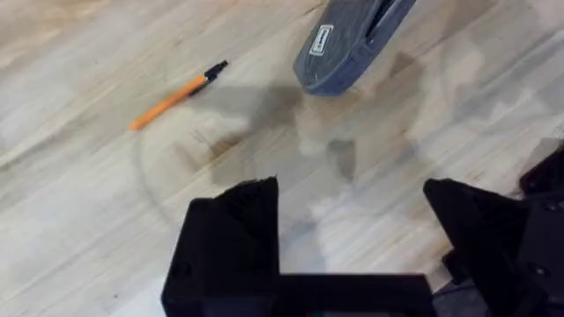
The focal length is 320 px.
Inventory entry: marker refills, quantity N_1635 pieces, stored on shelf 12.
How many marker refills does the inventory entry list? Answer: The entry lists N_1635 pieces of marker refills.
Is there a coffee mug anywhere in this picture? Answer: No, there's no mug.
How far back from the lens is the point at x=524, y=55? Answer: 0.477 meters.
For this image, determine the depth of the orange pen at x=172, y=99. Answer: 0.406 meters.
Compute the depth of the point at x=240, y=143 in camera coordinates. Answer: 0.426 meters.
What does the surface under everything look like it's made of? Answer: It looks like pale wood, or something with a wood-grain finish.
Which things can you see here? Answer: There's an orange and black pen, a grey-blue case or pouch with a small pale label, and black gripper parts, all over a wood-grain surface.
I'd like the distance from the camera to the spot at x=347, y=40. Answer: 0.354 meters.
